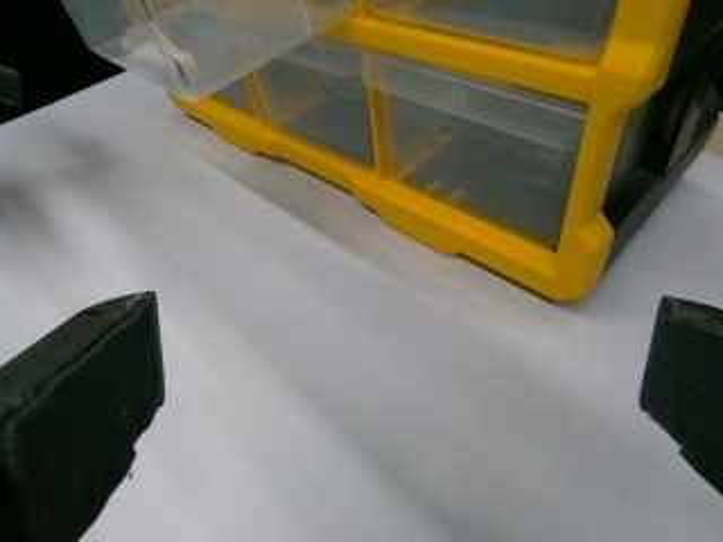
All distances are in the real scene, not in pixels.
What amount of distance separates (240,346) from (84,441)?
19.7 cm

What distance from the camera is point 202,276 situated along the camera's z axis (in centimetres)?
30.1

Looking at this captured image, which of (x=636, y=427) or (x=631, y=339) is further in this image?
(x=631, y=339)

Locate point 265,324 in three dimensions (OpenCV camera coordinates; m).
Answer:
(-0.052, 0.029, 0.268)

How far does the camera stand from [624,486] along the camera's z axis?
0.188 metres

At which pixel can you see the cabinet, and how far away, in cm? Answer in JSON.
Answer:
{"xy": [507, 215], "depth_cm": 25.3}

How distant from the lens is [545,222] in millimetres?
238

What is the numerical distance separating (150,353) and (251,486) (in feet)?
0.484

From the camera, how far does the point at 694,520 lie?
0.177m

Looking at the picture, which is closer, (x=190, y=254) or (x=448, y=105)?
(x=448, y=105)

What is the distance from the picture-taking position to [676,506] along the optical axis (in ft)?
0.592

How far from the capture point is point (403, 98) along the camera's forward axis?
0.235 meters

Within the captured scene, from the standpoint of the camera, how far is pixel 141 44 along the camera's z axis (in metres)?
0.209

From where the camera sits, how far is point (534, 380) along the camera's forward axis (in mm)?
223

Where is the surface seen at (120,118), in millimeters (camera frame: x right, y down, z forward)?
(-234, -148, 471)

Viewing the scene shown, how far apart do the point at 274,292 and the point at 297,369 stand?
0.185 ft

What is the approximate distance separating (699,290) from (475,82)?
153 mm

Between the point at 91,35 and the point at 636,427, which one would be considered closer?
the point at 636,427
